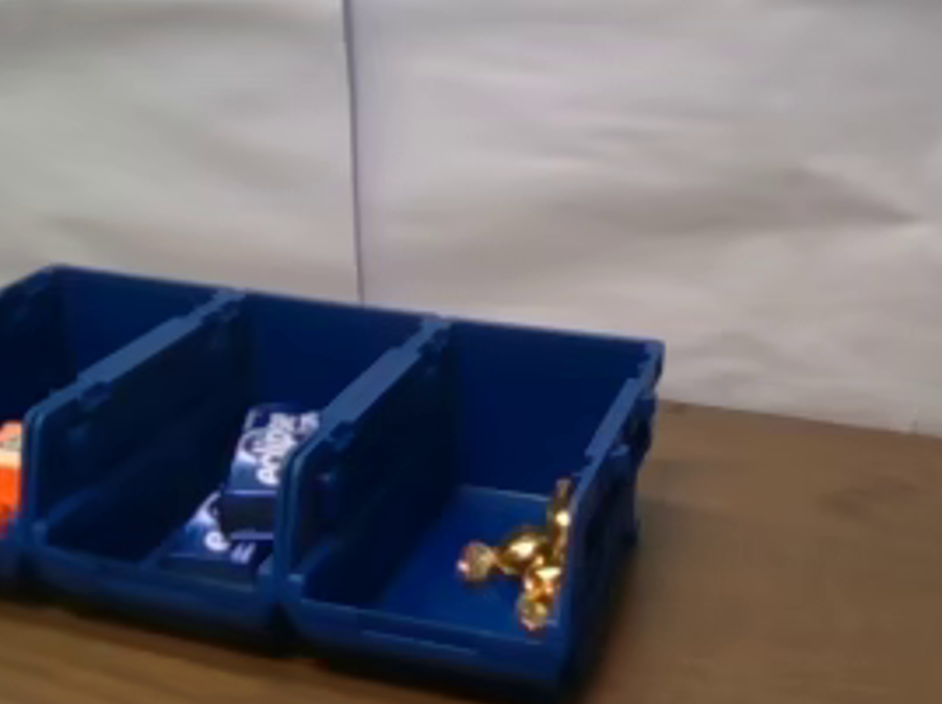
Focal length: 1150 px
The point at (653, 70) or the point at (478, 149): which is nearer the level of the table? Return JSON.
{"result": "point at (478, 149)"}

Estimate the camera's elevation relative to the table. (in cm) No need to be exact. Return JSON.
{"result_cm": 25}

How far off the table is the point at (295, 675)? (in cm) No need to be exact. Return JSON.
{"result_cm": 0}

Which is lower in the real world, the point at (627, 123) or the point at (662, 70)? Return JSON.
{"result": "point at (627, 123)"}

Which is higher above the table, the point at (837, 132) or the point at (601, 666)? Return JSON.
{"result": "point at (837, 132)"}

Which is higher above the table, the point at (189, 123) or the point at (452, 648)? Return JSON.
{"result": "point at (189, 123)"}

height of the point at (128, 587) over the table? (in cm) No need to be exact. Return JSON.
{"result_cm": 3}

